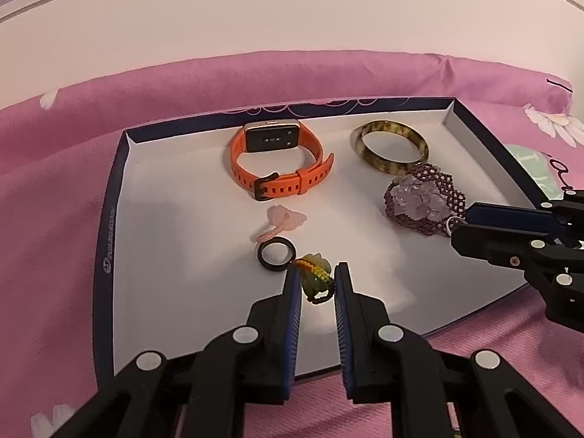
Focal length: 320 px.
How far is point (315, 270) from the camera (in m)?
0.117
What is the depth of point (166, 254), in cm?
16.9
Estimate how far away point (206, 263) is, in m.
0.170
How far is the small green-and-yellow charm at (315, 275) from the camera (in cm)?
12.5
